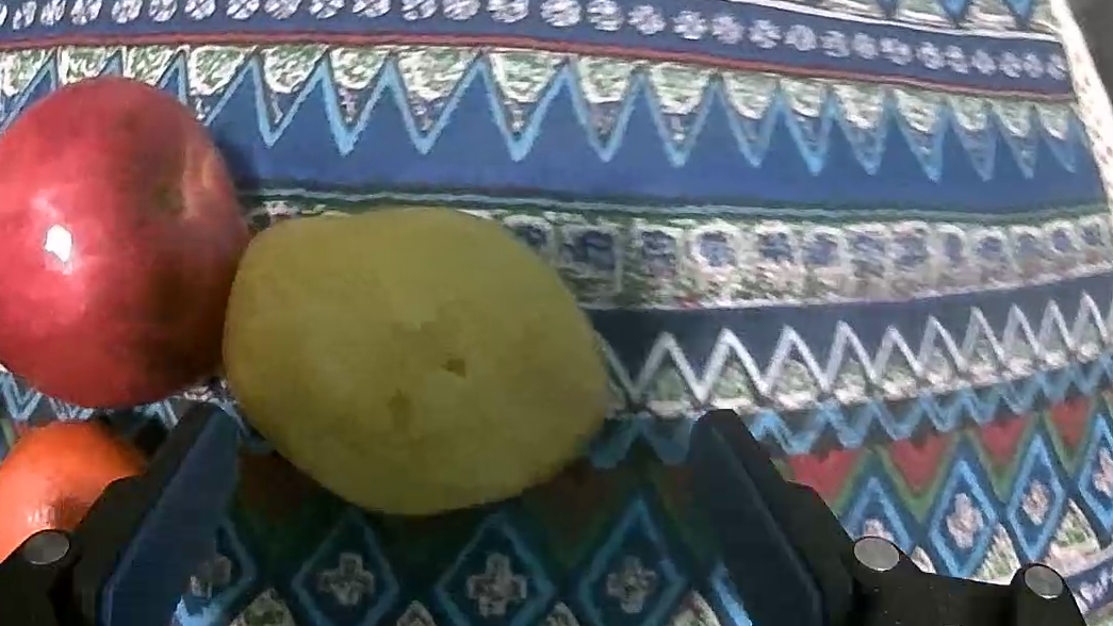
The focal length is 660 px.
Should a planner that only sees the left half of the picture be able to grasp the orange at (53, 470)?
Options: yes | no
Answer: yes
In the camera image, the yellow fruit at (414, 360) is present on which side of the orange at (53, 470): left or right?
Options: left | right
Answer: right
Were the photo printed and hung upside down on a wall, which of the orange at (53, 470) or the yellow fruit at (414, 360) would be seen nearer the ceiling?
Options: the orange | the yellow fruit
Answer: the orange
